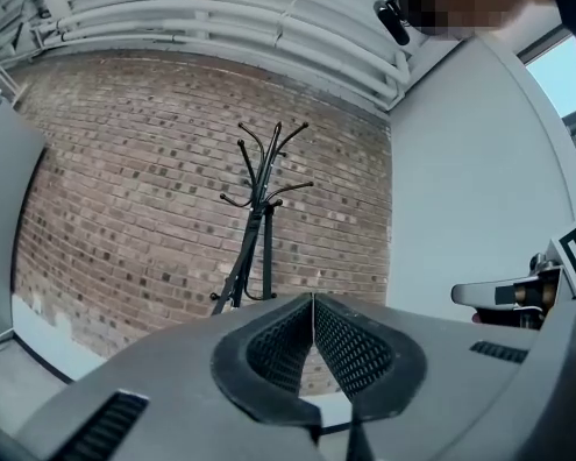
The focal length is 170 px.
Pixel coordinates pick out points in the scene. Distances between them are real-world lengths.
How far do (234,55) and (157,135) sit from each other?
0.917 m

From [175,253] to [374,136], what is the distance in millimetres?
1632

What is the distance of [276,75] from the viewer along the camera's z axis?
1.091 meters

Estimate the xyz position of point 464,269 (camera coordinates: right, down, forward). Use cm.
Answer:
(88.8, 23.1, 63.6)

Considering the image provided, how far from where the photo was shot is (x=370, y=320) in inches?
2.59

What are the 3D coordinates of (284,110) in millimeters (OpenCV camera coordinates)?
(-44, -840, 1064)

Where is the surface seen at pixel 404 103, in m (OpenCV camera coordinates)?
(1.063, -1.177, 1.157)

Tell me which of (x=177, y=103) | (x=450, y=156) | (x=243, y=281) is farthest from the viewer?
(x=177, y=103)

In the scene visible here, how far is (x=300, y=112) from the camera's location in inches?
43.09

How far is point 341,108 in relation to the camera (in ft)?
3.924

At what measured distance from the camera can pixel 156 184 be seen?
83.4 centimetres

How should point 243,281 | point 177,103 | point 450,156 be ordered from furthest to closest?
1. point 177,103
2. point 450,156
3. point 243,281

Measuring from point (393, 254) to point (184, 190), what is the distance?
4.492 ft

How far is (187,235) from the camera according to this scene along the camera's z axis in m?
0.855

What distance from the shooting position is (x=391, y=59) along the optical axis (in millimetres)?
934

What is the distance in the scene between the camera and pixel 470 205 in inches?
25.30

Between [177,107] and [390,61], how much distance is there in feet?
5.711

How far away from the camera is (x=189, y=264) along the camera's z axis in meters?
0.843

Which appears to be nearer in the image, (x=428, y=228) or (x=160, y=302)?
(x=160, y=302)

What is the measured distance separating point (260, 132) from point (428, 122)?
4.125 ft

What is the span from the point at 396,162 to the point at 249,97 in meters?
1.248

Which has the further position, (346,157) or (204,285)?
(346,157)
